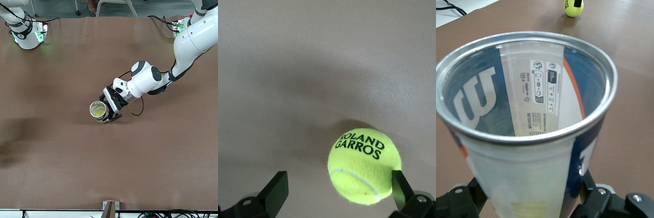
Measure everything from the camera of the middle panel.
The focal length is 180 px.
Question: Is the ball located at 364,165 small enough across to fit a 8 cm opening? Format: JSON
Answer: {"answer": true}

